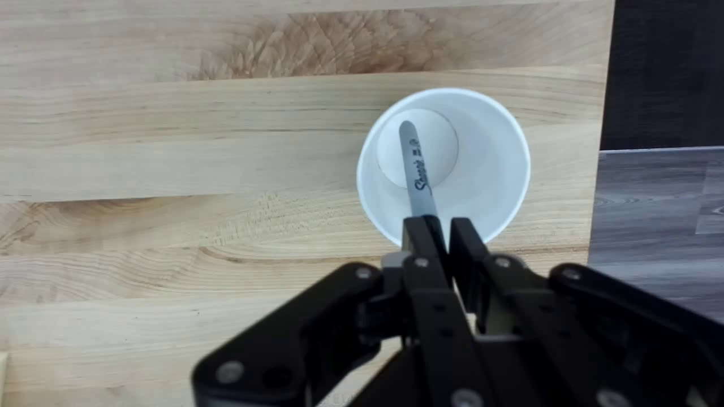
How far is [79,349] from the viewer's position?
354 mm

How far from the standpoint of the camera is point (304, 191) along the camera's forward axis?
1.058 feet

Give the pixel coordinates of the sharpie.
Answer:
[417,170]

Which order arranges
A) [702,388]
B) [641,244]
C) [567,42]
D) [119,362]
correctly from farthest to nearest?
[641,244] > [119,362] > [567,42] > [702,388]

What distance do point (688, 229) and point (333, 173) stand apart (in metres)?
1.394

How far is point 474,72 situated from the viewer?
0.991 ft

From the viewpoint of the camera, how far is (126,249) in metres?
0.331

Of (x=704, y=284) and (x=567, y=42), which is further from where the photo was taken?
(x=704, y=284)

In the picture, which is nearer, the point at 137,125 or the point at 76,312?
the point at 137,125

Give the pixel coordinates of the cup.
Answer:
[498, 164]

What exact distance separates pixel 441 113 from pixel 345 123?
70 millimetres

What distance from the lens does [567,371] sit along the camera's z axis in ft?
0.252

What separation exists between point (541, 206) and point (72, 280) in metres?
0.383

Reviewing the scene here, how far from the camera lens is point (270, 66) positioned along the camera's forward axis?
298 millimetres

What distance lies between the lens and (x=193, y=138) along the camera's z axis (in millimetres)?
310

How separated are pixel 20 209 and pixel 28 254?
0.123 ft

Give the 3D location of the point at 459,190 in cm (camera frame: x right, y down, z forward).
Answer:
(6.5, -1.0, 28.5)

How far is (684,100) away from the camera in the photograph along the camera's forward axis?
116.5 centimetres

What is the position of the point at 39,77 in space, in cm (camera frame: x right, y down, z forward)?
(-23.2, -9.1, 29.6)
